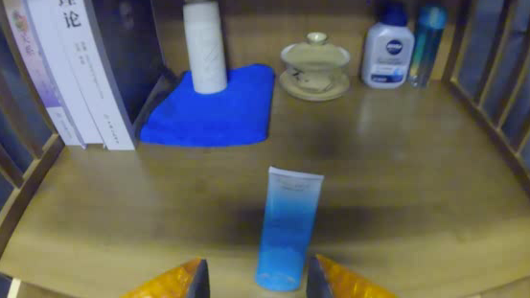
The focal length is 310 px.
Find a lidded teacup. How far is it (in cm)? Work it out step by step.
Position in the image: (315, 63)
Edges: (283, 63), (347, 70)
Apparent span = sqrt((347 - 283)^2 + (70 - 63)^2) = 64 px
Physical span ≈ 7.3 cm
Depth = focal length * physical span / apparent span = 310 * 7.3 / 64 = 35.4 cm
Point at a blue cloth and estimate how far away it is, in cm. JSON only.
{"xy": [214, 113], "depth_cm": 32.5}
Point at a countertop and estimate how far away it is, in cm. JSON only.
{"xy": [410, 186], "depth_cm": 25.8}
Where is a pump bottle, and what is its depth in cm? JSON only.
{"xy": [205, 32], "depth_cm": 32.2}
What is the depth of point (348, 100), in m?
0.38
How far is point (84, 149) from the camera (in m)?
0.31
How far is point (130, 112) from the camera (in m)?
0.30
